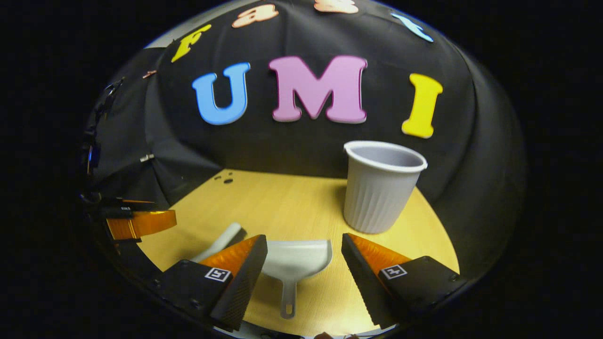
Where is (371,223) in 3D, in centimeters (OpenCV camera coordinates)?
(17.4, 14.4, 32.9)

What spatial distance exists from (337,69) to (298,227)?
0.540 meters

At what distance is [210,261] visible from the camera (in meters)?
0.083

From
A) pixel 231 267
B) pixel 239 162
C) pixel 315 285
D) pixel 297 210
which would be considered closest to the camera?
pixel 231 267

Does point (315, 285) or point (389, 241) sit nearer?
point (315, 285)

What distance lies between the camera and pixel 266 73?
0.379 m

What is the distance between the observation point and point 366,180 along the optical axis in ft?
0.942

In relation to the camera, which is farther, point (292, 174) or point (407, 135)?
point (292, 174)

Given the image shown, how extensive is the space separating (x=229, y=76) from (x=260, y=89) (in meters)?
0.145

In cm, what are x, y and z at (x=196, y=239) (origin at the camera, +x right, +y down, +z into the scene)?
(-32.3, 22.9, 33.3)

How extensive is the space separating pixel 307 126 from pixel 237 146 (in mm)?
316

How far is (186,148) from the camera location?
23.55 inches

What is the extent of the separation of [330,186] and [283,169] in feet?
0.689

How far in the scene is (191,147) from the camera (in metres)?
0.611

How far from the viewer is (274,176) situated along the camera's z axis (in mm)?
677

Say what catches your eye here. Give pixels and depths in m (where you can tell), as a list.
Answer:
- white ribbed garbage bin (380,188): 0.273 m
- dustpan (296,261)
- broom (220,242): 0.277 m

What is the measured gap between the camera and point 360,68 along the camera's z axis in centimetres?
31.5

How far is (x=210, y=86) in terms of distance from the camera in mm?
413
